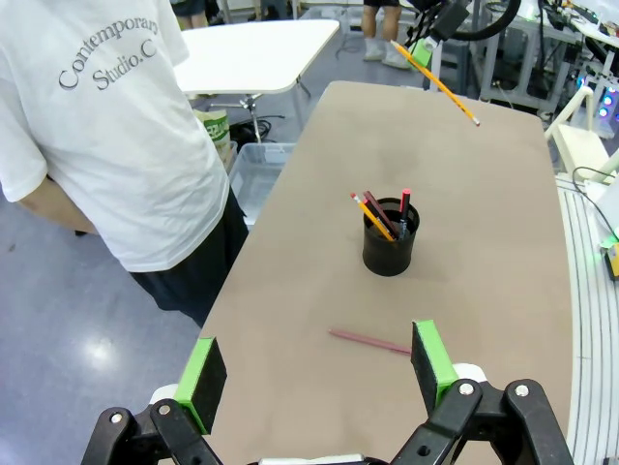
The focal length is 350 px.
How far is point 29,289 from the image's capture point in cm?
178.6

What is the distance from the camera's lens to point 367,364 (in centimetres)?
48.3

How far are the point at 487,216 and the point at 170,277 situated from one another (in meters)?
0.704

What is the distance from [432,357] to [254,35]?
1.441m

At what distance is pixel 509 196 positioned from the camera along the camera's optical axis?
0.632m

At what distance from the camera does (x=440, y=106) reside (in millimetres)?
820

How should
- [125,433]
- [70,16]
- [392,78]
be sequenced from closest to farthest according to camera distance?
[125,433]
[70,16]
[392,78]

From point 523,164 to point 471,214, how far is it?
224mm

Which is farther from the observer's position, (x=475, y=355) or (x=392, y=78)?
(x=392, y=78)

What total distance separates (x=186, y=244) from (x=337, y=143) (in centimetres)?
40.2

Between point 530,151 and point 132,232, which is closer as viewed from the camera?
point 132,232

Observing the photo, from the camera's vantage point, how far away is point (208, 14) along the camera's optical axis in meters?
2.287

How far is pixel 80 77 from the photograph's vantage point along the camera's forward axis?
40.2 cm

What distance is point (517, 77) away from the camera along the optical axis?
6.763 feet

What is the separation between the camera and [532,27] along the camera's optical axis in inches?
62.82

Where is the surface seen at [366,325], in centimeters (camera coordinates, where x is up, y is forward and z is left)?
(-12.9, 51.9, -8.3)

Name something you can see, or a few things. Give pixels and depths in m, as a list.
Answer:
- pens [376, 211]: 0.517 m

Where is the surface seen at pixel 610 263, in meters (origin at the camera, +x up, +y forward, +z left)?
(-0.057, 0.635, -0.732)
